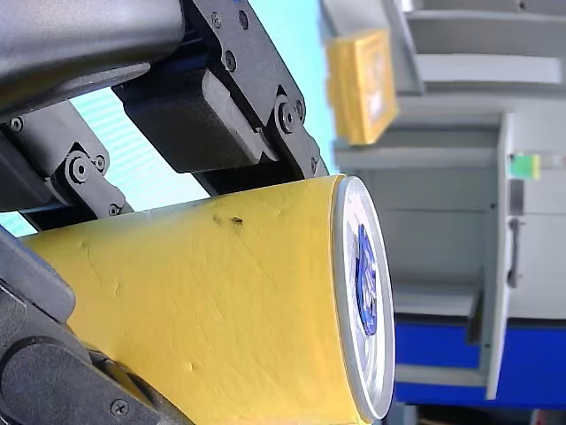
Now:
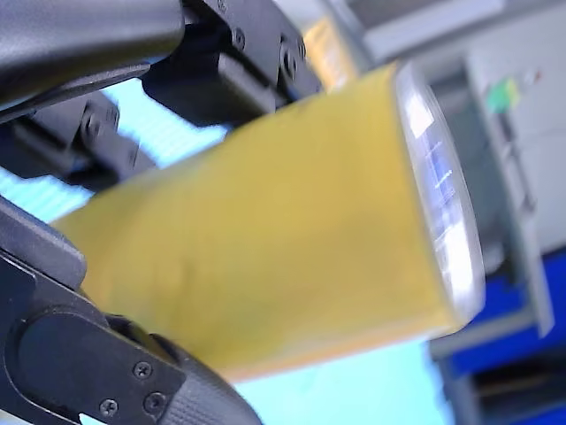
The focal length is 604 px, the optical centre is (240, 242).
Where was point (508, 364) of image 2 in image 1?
[450, 406]
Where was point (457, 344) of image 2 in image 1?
[404, 377]
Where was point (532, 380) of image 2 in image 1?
out of view
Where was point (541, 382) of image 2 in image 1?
out of view
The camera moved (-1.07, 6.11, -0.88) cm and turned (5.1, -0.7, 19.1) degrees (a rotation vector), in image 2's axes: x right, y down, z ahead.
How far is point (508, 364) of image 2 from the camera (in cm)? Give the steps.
In image 1: (450, 406)
Lens distortion: too large to triangulate
Estimated depth ~ 329.8 cm
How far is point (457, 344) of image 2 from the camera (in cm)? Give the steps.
In image 1: (404, 377)
Lens distortion: too large to triangulate
Estimated depth ~ 179.1 cm
